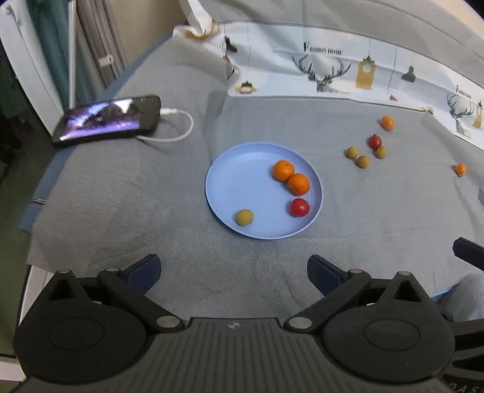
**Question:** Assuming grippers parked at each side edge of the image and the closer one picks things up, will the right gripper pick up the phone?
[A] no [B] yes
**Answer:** [A] no

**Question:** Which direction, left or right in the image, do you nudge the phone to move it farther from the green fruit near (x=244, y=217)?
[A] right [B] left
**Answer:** [B] left

